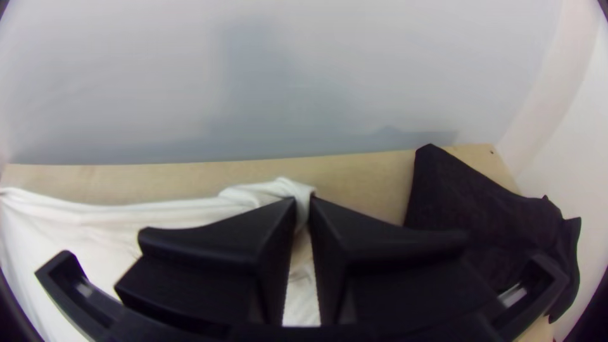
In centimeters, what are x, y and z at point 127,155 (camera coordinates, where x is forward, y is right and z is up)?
(23.7, -25.5, -1.5)

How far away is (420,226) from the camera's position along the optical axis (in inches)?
5.48

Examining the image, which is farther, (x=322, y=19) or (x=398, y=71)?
(x=398, y=71)

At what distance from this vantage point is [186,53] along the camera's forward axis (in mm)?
173

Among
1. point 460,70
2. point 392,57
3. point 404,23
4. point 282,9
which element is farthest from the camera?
point 460,70

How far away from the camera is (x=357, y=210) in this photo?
0.185m

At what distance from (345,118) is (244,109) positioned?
0.125 m

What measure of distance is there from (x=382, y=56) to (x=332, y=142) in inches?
5.20

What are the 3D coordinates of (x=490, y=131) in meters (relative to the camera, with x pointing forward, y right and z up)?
(0.385, 0.453, 0.034)

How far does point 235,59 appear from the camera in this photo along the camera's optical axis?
0.624ft

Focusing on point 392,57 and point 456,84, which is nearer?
point 392,57

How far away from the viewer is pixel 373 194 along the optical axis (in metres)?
0.197

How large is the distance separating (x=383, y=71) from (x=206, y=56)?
0.626 feet

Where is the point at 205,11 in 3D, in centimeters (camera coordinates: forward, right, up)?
(14.9, -8.6, 11.7)

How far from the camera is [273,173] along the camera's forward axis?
206 mm

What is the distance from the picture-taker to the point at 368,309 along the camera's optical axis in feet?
0.095

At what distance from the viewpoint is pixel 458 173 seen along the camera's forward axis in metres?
0.174

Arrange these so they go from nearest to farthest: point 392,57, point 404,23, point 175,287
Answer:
1. point 175,287
2. point 404,23
3. point 392,57

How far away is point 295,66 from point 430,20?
0.165m

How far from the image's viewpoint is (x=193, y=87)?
19.9 centimetres

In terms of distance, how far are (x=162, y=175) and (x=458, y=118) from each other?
0.457m

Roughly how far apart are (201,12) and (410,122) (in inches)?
12.02

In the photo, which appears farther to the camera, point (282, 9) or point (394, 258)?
point (282, 9)
